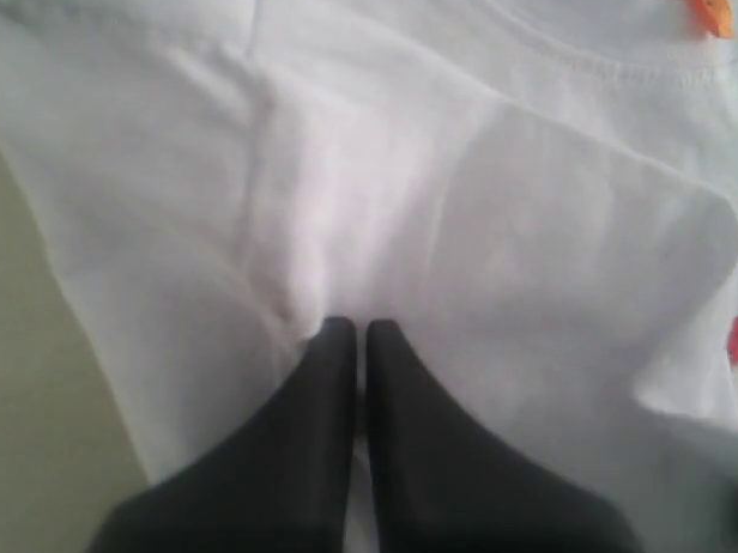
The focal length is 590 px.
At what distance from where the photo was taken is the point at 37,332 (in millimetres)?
115

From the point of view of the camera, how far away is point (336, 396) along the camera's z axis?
8.9 cm

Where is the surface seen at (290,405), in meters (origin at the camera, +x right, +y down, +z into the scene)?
(-0.011, 0.018, 0.085)

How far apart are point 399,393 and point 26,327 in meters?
0.07

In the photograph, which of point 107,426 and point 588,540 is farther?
point 107,426

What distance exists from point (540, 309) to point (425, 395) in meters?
0.07

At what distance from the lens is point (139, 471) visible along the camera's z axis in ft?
0.39

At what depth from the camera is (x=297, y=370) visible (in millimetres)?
96

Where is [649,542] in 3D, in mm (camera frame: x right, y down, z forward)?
(65, 62, 142)

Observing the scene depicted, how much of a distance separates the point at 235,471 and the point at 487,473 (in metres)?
0.03

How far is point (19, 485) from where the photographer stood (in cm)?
11.3

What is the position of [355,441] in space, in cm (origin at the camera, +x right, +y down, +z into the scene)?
(-0.3, 3.4, 12.4)

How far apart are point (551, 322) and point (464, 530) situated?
0.10 metres

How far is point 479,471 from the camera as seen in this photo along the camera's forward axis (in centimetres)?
6.6

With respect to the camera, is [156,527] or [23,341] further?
[23,341]

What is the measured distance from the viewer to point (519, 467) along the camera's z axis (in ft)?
0.22

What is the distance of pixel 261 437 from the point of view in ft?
0.25

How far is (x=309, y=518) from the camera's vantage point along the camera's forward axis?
0.06m

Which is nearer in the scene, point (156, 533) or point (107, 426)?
point (156, 533)

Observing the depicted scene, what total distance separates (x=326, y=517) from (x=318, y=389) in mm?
24
